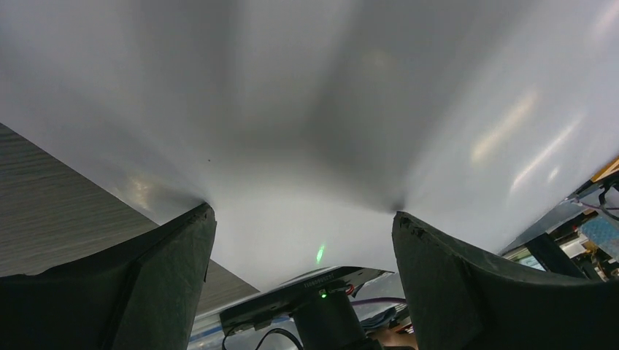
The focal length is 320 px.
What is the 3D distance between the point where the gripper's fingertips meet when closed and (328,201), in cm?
5.0

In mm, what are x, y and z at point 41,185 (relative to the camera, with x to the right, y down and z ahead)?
(-88, 3, 103)

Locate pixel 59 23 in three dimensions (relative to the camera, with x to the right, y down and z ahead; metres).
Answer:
(-0.059, -0.036, 0.074)

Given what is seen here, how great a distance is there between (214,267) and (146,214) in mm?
84

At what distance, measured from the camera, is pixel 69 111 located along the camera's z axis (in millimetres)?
91

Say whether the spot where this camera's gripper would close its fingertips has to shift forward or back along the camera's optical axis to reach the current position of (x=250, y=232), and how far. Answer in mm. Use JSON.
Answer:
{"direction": "forward", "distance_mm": 42}

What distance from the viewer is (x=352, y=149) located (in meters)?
0.161

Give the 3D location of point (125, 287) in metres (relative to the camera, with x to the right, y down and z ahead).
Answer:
(-0.045, 0.027, 0.076)

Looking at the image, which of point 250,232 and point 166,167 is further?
point 250,232

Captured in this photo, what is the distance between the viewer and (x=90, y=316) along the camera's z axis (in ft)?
0.209

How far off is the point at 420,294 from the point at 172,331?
0.085 metres

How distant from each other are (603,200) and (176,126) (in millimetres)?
720

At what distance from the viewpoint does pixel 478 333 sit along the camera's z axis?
0.073m

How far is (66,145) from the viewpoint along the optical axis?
0.097 m

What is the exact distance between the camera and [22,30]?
70 mm

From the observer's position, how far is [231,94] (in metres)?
0.108

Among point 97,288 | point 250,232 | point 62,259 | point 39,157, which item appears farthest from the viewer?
point 250,232

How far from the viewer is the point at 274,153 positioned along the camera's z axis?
0.141 meters

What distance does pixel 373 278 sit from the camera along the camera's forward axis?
15.03 inches

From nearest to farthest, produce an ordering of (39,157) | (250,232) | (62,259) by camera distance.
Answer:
1. (39,157)
2. (62,259)
3. (250,232)

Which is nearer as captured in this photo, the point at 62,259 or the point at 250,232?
the point at 62,259

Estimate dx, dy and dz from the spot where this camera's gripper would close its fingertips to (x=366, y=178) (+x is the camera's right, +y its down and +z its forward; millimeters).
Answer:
(38, -17, 40)

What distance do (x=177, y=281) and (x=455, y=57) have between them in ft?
0.469

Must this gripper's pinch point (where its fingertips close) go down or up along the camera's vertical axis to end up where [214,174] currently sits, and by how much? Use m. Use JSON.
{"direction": "up", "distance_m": 0.019}

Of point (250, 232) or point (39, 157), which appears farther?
point (250, 232)

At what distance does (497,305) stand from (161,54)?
106mm
